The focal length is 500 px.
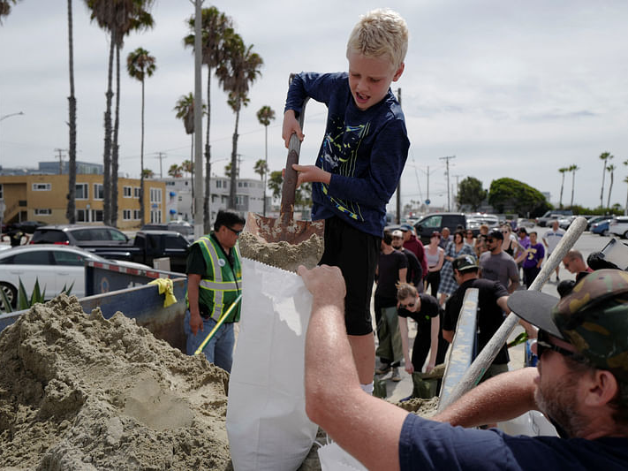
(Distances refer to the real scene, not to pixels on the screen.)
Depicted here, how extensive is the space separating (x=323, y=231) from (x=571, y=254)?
215 inches

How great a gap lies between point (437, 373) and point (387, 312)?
287 cm

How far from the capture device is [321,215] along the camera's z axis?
2386 millimetres

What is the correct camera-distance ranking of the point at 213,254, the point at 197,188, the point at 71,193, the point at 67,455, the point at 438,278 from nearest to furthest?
the point at 67,455 < the point at 213,254 < the point at 438,278 < the point at 197,188 < the point at 71,193

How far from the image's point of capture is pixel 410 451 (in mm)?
1221

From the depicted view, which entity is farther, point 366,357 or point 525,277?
point 525,277

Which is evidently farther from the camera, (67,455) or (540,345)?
(67,455)

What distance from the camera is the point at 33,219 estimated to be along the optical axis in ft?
182

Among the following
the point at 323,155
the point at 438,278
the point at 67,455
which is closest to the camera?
the point at 67,455

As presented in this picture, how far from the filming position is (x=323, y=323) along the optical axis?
148cm

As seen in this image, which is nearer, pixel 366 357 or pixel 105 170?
pixel 366 357

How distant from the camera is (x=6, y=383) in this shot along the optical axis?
2.66 meters

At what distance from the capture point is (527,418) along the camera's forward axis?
2.41 m

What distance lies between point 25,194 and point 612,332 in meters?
64.5

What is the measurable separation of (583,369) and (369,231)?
1.18 m

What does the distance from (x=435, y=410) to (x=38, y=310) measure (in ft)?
7.65

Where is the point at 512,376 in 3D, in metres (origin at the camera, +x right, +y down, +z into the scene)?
(0.75, 0.53, 1.90)

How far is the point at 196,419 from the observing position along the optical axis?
8.28 feet

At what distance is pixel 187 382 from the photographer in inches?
121

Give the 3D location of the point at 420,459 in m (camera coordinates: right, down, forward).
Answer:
(0.26, 0.54, 1.21)

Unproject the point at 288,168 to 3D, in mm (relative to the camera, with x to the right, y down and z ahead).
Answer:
(-116, -302, 2248)

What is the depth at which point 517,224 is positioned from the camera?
4618 cm

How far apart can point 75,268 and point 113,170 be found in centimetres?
2308
